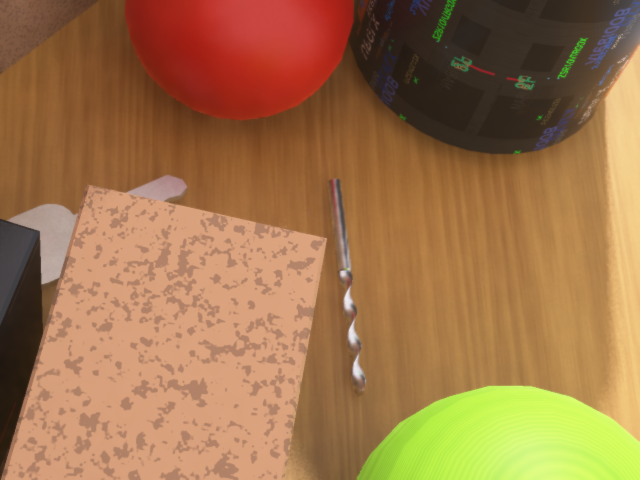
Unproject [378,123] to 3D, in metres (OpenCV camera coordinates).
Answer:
(0.017, -0.034, 0.376)

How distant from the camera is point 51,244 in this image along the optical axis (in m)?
0.336

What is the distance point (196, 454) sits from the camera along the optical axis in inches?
9.99

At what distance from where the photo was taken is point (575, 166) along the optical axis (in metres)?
0.381

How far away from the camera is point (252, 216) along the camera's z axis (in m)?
0.354

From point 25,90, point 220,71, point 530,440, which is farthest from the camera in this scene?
point 25,90

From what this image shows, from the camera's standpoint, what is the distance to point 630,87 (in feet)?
1.307

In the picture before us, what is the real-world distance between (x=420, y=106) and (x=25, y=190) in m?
0.110

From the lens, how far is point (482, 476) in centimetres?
25.7

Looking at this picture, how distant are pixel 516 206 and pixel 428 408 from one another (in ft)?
0.339

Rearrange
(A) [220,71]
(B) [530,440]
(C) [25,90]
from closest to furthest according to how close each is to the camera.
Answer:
(B) [530,440]
(A) [220,71]
(C) [25,90]

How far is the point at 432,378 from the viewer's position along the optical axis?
341mm

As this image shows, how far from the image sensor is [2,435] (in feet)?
0.978

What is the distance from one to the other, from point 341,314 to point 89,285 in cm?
9.5

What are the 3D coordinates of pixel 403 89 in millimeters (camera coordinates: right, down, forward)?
(23, -42, 361)

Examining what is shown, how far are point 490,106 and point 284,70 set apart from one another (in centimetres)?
5.9

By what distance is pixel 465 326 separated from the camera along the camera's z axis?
0.350 metres

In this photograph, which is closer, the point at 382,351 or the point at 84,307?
the point at 84,307

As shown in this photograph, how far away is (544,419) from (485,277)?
9.4 cm

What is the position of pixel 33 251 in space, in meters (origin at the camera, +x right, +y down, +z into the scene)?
(-0.059, 0.002, 0.265)

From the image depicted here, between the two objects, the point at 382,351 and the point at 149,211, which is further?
the point at 382,351
